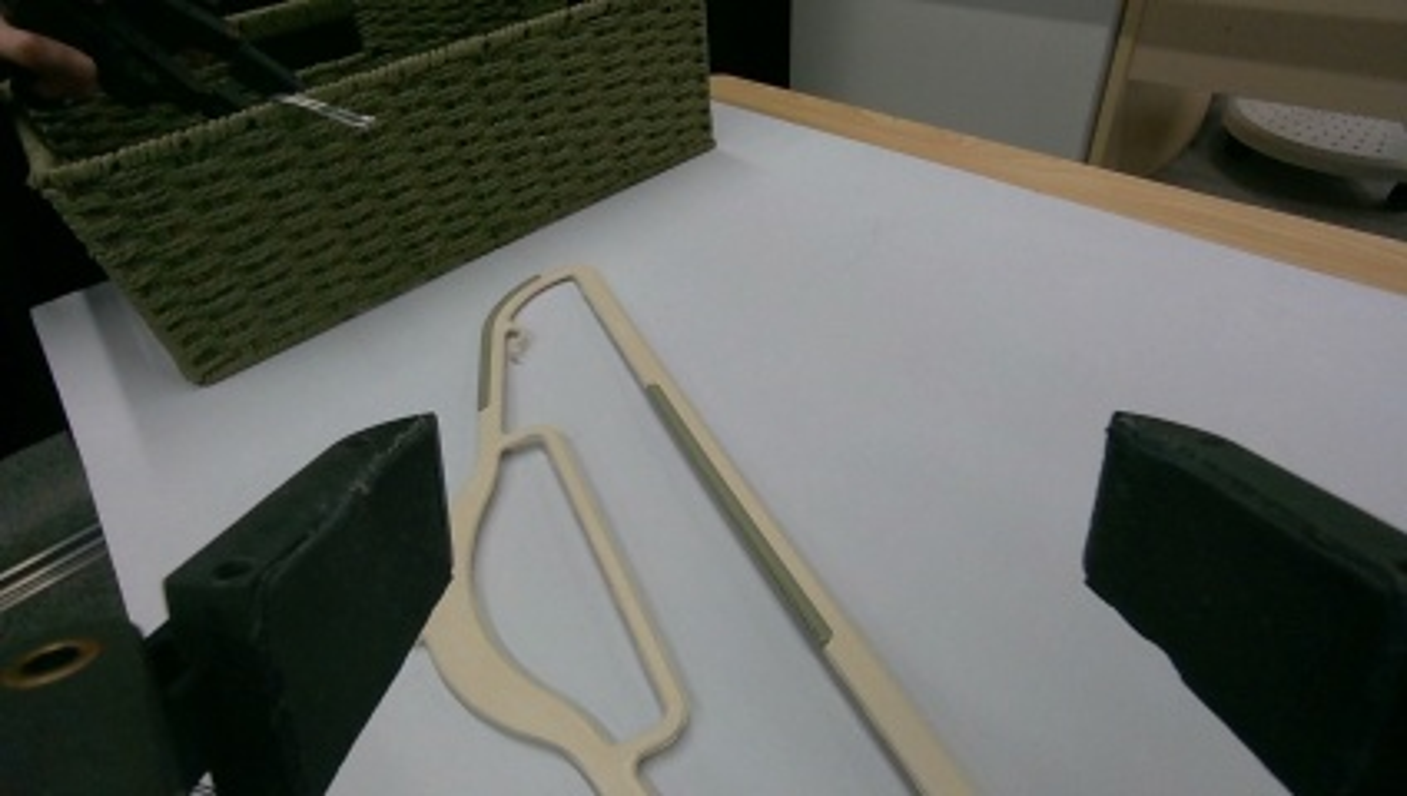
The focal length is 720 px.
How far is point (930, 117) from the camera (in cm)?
157.6
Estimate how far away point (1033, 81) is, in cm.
138.5
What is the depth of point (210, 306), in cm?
36.7
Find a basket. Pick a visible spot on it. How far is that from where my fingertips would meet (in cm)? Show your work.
Where the fingertips would meet: pixel (759, 439), depth ≈ 11.2 cm
Basket: pixel (260, 220), depth ≈ 36.4 cm
Ahead = object depth − fingertip depth = 36.4 − 11.2 = 25.2 cm
Right of the fingertips ≈ -23.3 cm
Down from the fingertips ≈ -9.7 cm
Total distance = √(ahead² + right² + down²) = √(25.2² + (-23.3)² + (-9.7)²) = 35.7 cm
